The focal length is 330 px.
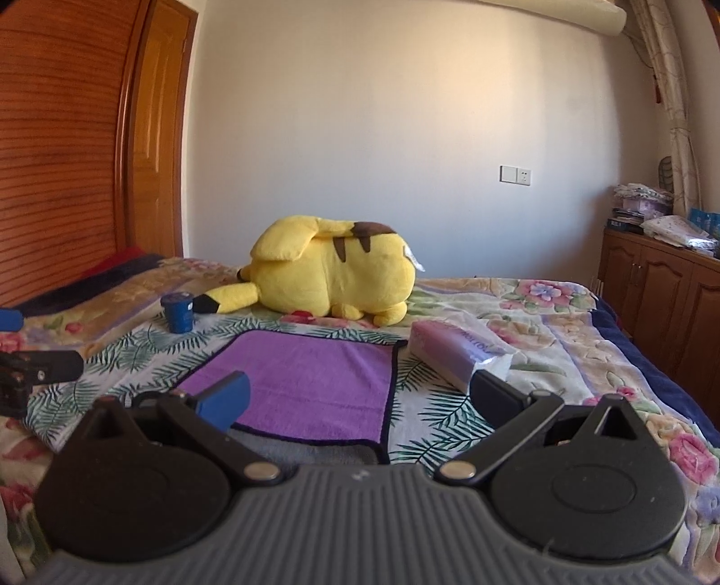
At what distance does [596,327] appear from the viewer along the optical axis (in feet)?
2.287

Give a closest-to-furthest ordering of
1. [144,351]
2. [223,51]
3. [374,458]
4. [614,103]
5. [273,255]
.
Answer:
[374,458]
[144,351]
[273,255]
[614,103]
[223,51]

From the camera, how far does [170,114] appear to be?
58.54 inches

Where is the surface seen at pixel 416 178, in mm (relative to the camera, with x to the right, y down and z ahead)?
(273, -573, 1567)

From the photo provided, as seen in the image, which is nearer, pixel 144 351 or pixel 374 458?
pixel 374 458

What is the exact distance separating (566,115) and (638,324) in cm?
110.5

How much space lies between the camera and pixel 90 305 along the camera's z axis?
0.578 meters

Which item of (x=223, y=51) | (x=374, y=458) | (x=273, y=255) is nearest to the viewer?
(x=374, y=458)

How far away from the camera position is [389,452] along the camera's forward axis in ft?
1.052

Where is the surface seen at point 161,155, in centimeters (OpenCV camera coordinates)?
(-111.5, -78.3, 150.5)

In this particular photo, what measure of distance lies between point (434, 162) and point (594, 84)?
1092 millimetres

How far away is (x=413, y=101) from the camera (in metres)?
1.450

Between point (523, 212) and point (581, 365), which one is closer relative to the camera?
point (581, 365)

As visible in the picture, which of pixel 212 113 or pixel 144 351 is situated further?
pixel 212 113

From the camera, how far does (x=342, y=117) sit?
1526mm

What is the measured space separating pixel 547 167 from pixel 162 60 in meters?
2.176

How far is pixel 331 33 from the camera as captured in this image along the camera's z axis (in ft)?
4.535

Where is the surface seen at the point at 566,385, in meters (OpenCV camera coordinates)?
(0.342, 0.151, 0.466)

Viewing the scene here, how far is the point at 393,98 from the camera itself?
1.462 m

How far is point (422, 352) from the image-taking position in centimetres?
51.2

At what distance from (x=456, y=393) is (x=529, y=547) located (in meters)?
0.421

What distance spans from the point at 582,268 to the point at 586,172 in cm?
52.6

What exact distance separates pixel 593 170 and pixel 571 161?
14.8 cm
